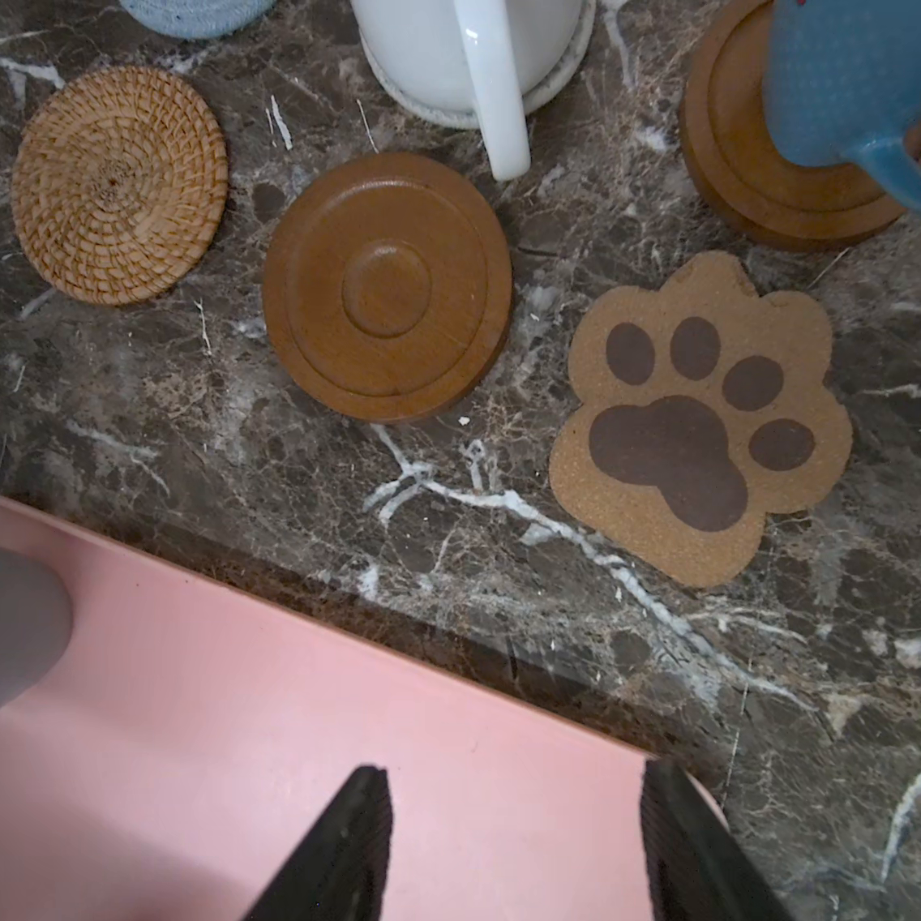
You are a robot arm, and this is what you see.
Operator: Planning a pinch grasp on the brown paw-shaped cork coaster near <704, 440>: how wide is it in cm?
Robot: 11.6 cm
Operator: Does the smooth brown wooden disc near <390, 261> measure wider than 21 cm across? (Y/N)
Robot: N
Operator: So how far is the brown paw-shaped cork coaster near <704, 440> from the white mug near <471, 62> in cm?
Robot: 14.9 cm
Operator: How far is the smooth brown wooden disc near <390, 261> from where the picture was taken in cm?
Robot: 23.7 cm
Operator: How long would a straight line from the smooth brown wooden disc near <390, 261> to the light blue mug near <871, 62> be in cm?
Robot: 17.8 cm
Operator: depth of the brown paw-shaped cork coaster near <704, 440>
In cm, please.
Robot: 22.0 cm
